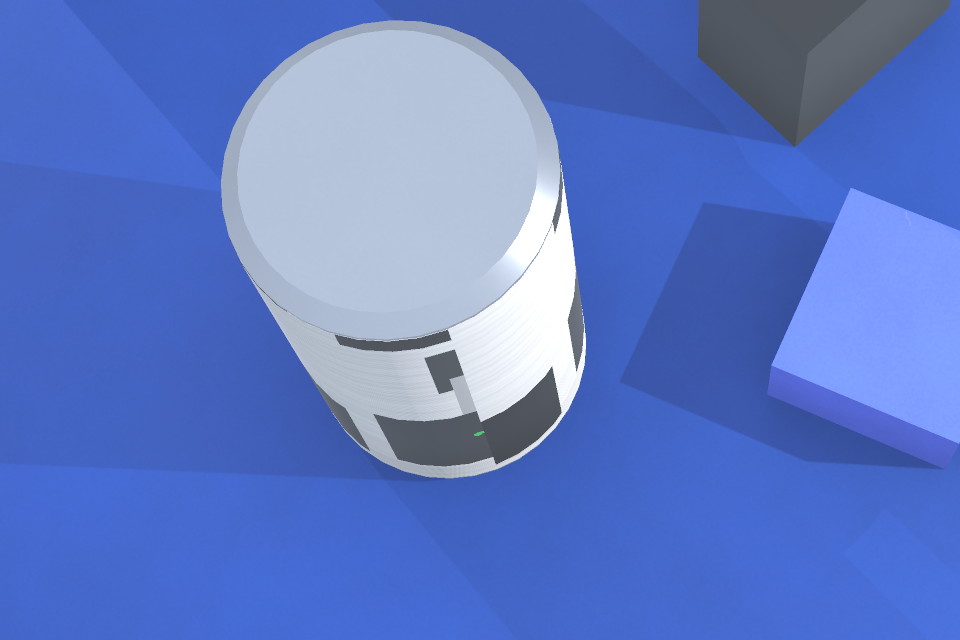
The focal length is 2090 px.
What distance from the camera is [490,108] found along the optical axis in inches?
15.76

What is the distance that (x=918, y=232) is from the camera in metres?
0.486

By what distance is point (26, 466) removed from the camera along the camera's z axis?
515 millimetres

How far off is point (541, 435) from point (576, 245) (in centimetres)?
5.3

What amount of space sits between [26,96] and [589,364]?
165mm

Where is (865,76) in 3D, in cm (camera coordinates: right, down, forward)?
(9.6, -6.1, 52.1)

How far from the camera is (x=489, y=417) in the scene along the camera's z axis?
0.457 metres

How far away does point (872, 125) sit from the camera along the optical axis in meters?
0.522

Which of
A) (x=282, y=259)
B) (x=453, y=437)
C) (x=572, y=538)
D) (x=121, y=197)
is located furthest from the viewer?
(x=121, y=197)

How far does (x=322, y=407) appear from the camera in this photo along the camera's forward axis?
51.3 centimetres

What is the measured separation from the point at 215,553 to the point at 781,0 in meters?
0.187

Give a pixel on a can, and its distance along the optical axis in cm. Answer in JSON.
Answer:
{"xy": [413, 242], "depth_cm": 39.3}

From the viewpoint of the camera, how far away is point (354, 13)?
0.545 m

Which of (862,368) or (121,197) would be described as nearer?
(862,368)

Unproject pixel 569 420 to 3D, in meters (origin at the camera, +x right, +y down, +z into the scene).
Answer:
(0.022, 0.024, 0.506)

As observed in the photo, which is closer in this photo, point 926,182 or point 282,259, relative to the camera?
point 282,259

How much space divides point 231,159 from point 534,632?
14.9 centimetres

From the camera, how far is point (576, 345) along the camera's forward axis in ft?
1.574
